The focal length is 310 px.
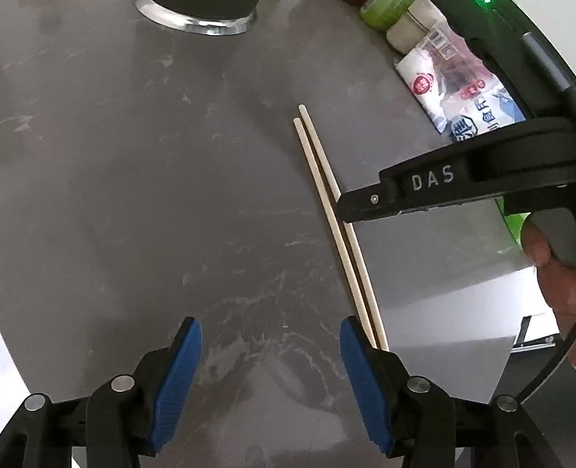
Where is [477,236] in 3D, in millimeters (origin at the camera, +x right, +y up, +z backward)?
(205, -1, -296)

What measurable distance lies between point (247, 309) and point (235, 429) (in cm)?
6.3

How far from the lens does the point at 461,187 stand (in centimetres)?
9.2

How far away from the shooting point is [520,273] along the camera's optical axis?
0.334 m

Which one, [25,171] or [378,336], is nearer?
[25,171]

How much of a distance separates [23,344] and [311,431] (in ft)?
0.509

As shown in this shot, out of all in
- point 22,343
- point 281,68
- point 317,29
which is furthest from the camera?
point 317,29

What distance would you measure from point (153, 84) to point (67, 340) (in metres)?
0.162

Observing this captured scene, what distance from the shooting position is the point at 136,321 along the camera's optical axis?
0.130m

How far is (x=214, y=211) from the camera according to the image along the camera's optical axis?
0.551ft

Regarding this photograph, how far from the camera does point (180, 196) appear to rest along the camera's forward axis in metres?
0.162

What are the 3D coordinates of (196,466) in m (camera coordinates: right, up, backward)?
(-0.043, -0.111, -0.116)

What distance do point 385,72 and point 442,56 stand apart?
7.3 cm

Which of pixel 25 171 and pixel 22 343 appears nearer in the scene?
pixel 22 343

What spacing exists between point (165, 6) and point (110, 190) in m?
0.169

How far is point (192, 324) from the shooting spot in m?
0.107

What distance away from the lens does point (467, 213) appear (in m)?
0.300

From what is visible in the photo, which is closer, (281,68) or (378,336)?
(378,336)

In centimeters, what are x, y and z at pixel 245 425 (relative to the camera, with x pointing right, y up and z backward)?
(-2.0, -9.5, -13.5)

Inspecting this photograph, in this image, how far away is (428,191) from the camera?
0.332 ft

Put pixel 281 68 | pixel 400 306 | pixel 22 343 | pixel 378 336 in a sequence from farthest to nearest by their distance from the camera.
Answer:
pixel 281 68, pixel 400 306, pixel 378 336, pixel 22 343

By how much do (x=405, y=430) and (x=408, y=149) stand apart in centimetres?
26.9

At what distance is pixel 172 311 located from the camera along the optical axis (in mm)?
140
